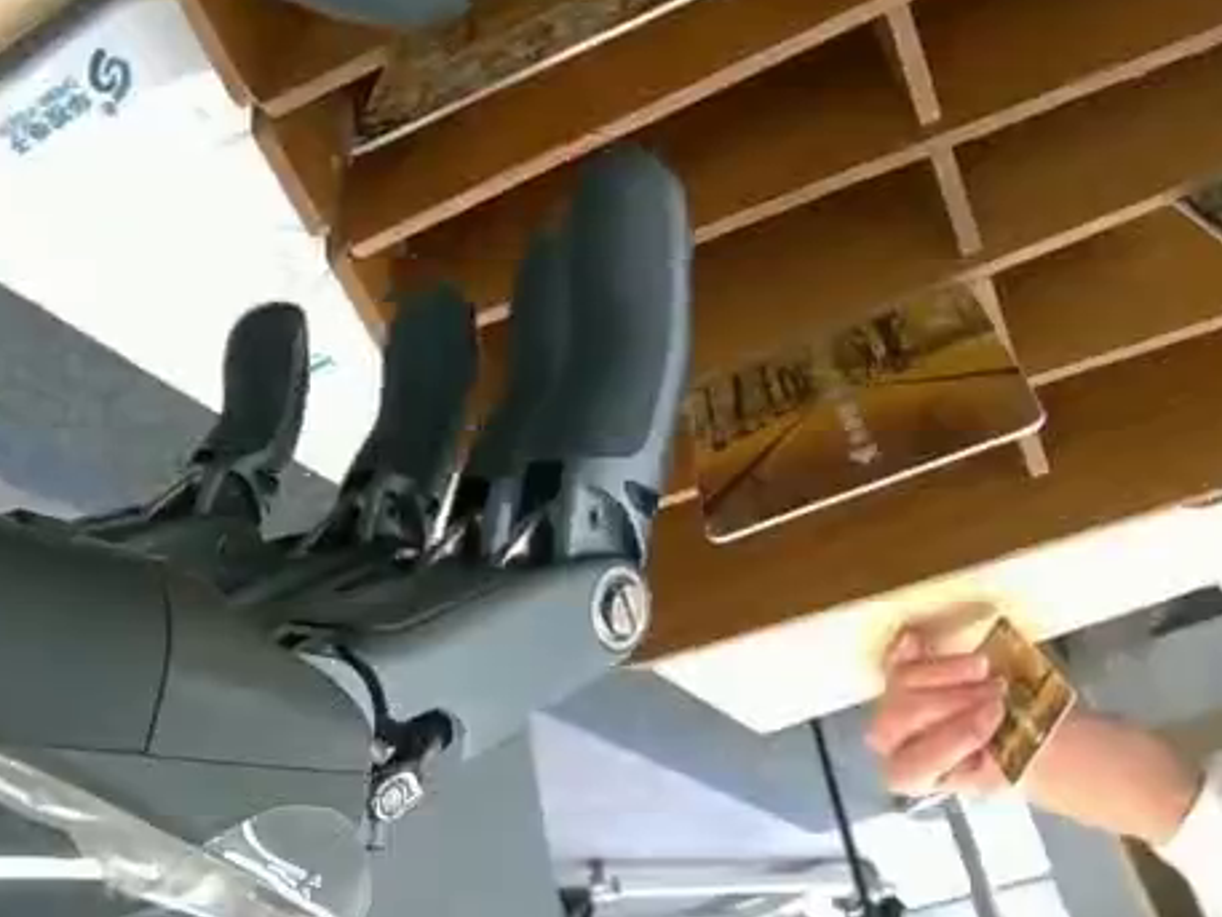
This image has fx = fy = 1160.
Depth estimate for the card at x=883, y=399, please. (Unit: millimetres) 178 millimetres from the camera.
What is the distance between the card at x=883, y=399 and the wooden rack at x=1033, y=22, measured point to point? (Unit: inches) Looks like 2.5 inches.
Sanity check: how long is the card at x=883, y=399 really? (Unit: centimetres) Probably 5.0 centimetres.
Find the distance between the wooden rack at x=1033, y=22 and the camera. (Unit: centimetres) Around 18.1 centimetres.
